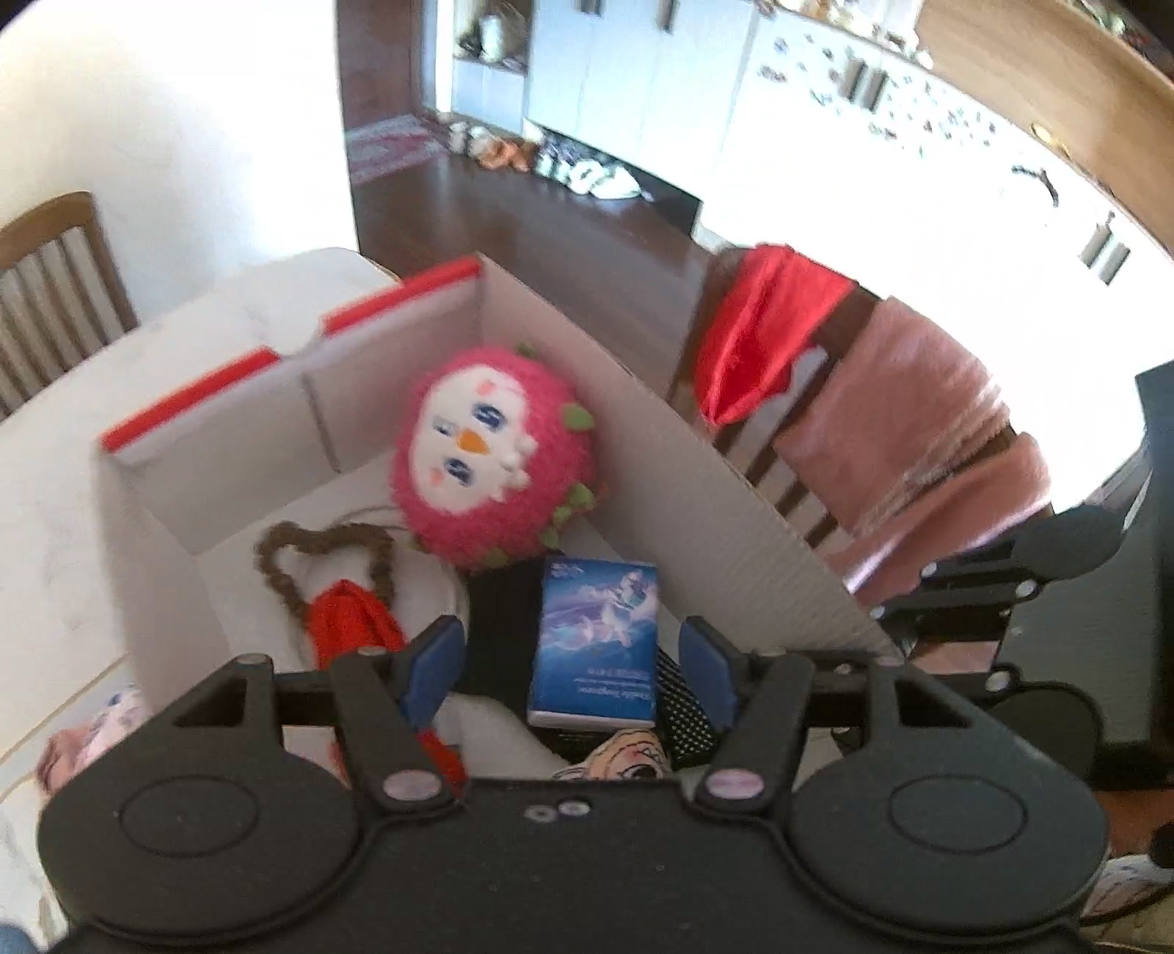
> Starting from the centre of the picture, which direction leads toward the red cloth seen at 352,624, left or right?
left
> Rotating the image by a half turn, which half holds the red cloth seen at 352,624, left or right?
right
